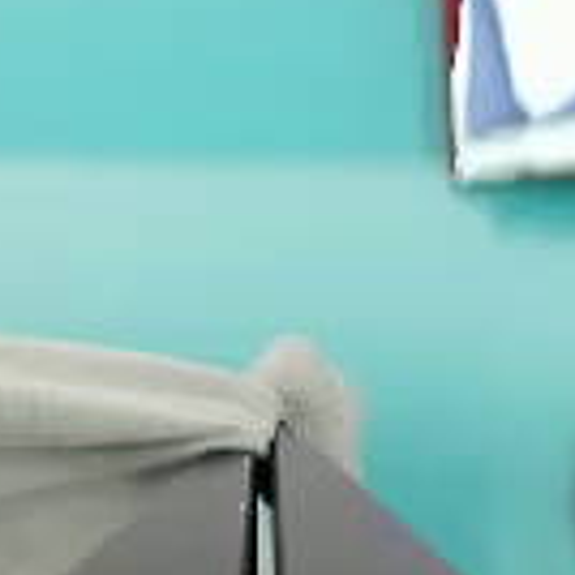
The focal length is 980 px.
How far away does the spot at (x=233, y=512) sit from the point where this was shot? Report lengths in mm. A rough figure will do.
129 mm, roughly.

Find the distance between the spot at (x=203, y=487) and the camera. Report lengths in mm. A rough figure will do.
Somewhere near 135 mm.

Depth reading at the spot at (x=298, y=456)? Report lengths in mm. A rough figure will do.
The camera is 148 mm from the spot at (x=298, y=456).

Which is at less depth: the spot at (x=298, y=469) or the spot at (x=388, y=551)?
Going with the spot at (x=388, y=551).

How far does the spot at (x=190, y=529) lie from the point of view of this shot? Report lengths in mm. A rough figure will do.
121 mm, roughly.

